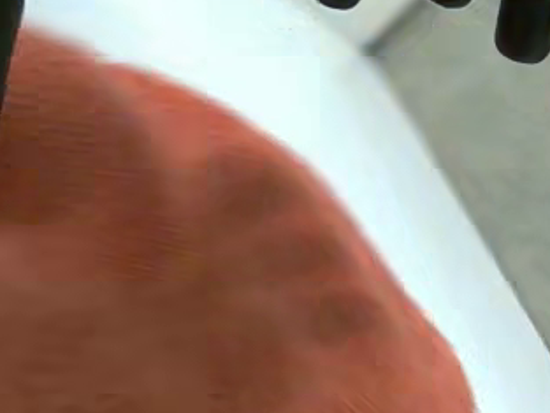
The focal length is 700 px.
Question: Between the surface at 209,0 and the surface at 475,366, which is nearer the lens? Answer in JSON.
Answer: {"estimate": "surface at 475,366"}

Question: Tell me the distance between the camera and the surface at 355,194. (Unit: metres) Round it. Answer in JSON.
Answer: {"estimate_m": 0.54}

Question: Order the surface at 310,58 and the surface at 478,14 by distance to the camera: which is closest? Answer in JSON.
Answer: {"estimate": "surface at 310,58"}

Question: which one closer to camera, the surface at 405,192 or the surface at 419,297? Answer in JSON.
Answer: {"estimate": "surface at 419,297"}

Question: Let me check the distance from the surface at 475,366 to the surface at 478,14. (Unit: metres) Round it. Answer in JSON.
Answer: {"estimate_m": 0.51}

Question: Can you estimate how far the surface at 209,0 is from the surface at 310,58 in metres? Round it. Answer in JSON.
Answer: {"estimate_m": 0.14}

